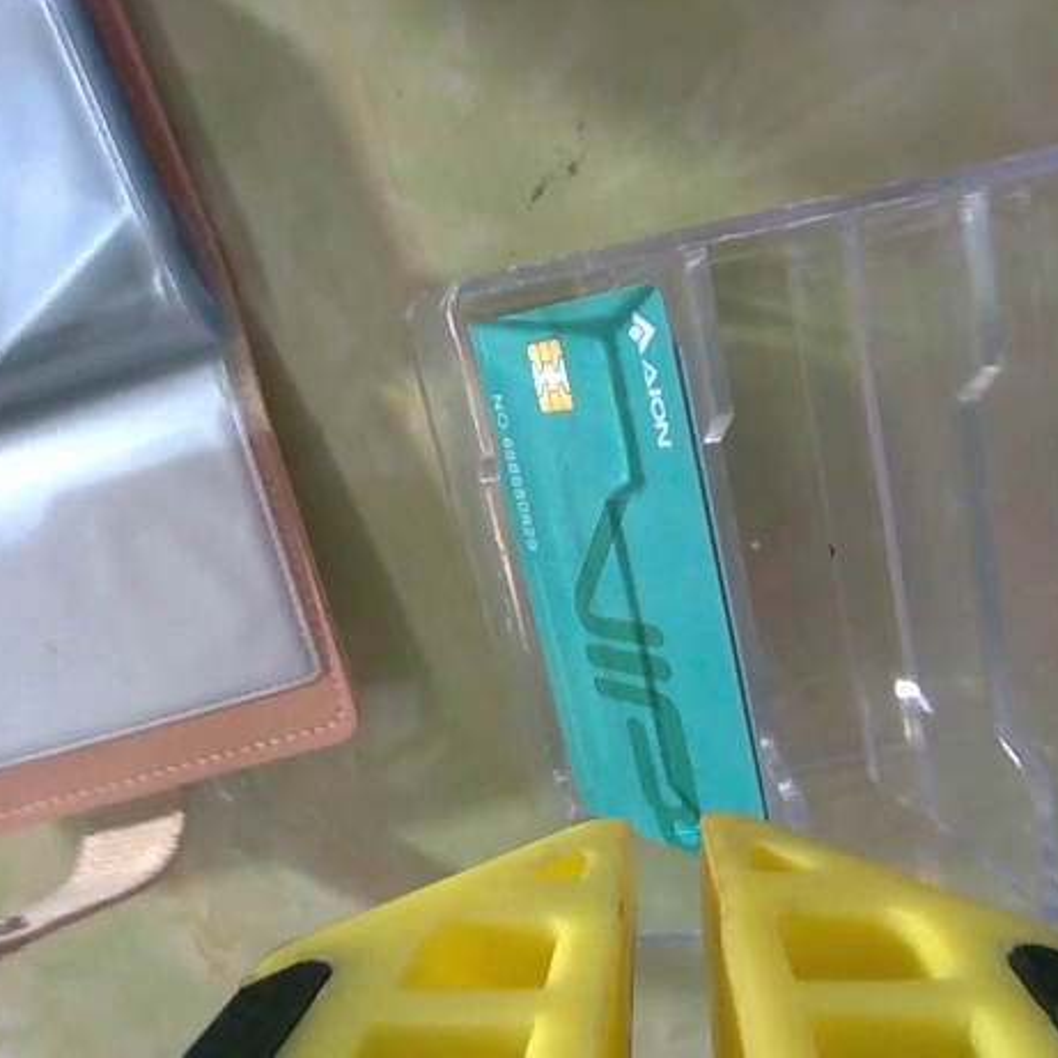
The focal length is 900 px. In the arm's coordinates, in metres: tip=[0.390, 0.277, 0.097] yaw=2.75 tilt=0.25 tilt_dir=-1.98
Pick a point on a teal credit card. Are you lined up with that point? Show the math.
Teal credit card: at (611, 554)
Going straight down, the gripper lands at: (663, 694)
Error right in the image ≈ -0.008 m
Error up in the image ≈ 0.022 m
Image right, in the arm's axes = (cos(yaw), sin(yaw)) = (cos(2.75), sin(2.75)) = (-0.924, 0.382)
Image up, in the arm's axes = (-sin(yaw), cos(yaw)) = (-0.382, -0.924)
Move = error right · image right + error up · image up = -0.008 · (-0.924, 0.382) + 0.022 · (-0.382, -0.924) = (-0.001, -0.023) m
Target = tip + move = (0.390, 0.277) + (-0.001, -0.023) = (0.389, 0.254) m
Distance to move = √((-0.001)² + (-0.023)²) = 0.023 m
Lined up (within 0.02 m)? 0.023 ≥ 0.02, so no
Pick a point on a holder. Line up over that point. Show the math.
Holder: at (189, 760)
Going straight down, the gripper lands at: (663, 694)
Error right in the image ≈ -0.089 m
Error up in the image ≈ -0.022 m
Image right, in the arm's axes = (cos(yaw), sin(yaw)) = (cos(2.75), sin(2.75)) = (-0.924, 0.382)
Image up, in the arm's axes = (-sin(yaw), cos(yaw)) = (-0.382, -0.924)
Move = error right · image right + error up · image up = -0.089 · (-0.924, 0.382) + (-0.022) · (-0.382, -0.924) = (0.091, -0.014) m
Target = tip + move = (0.390, 0.277) + (0.091, -0.014) = (0.481, 0.263) m
Distance to move = √(0.091² + (-0.014)²) = 0.092 m
Lined up to begin with (within 0.02 m)? 0.092 ≥ 0.02, so no
